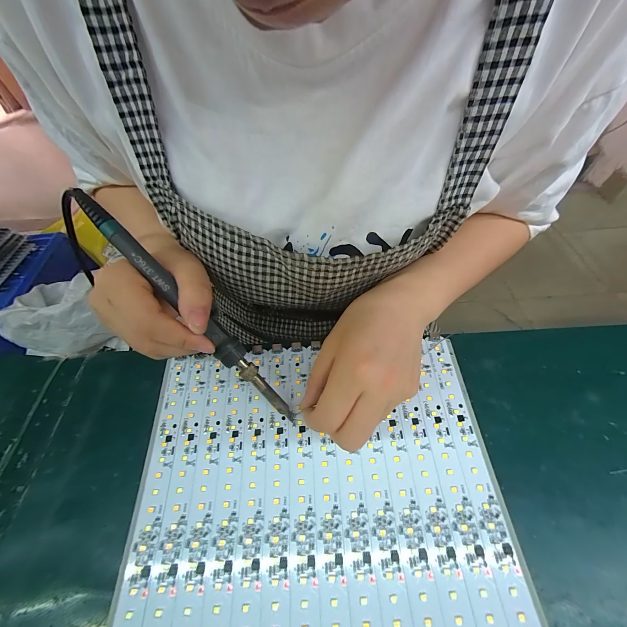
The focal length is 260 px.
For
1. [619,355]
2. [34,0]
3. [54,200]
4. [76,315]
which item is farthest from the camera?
[54,200]

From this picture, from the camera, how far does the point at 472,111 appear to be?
14.4cm

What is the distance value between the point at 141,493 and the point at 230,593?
3.46 inches

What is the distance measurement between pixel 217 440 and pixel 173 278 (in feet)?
0.409

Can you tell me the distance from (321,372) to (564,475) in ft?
0.607

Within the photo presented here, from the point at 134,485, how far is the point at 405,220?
0.268m

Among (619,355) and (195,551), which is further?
(619,355)

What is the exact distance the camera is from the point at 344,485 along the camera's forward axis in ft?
0.605

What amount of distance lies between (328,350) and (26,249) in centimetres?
111.1

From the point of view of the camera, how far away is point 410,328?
0.188m

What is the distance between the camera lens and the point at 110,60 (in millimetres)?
149

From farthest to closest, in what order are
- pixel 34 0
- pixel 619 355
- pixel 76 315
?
pixel 76 315
pixel 619 355
pixel 34 0

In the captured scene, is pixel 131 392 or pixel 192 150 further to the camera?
pixel 131 392

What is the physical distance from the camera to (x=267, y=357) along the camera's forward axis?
0.234m

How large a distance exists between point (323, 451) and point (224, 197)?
19.5 cm

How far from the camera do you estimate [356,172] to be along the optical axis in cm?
15.7

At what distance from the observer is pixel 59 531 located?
0.592 ft

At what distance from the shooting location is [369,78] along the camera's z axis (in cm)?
14.6

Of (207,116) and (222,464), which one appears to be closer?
(207,116)

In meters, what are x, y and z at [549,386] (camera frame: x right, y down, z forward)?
(0.196, 0.060, 0.219)

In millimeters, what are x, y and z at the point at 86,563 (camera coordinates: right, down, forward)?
(-146, 161, 170)

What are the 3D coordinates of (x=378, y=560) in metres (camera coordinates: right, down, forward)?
(0.040, 0.152, 0.163)

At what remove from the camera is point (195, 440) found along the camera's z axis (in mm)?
204
